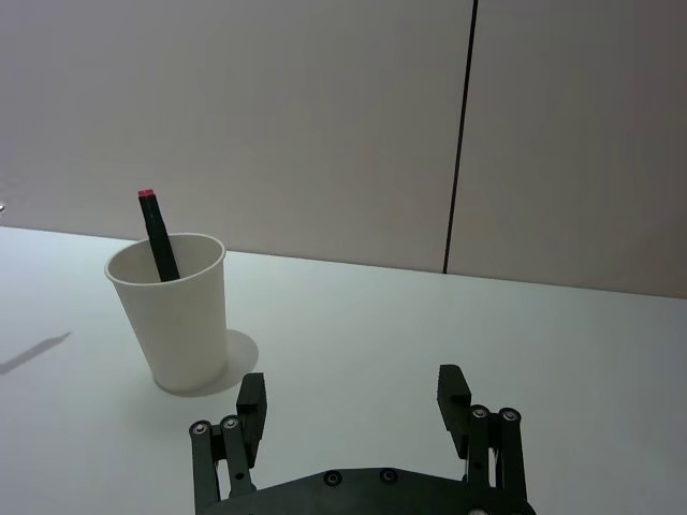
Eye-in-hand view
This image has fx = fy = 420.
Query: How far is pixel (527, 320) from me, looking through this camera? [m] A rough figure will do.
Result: It's about 0.44 m away.
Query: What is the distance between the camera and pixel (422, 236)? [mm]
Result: That's 509 mm.
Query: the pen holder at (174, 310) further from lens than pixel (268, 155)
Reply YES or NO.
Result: NO.
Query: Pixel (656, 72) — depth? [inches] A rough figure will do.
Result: Depth: 15 in.
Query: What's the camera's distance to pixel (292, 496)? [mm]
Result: Somewhere near 96 mm.
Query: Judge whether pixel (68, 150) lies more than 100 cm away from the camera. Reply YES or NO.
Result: NO.
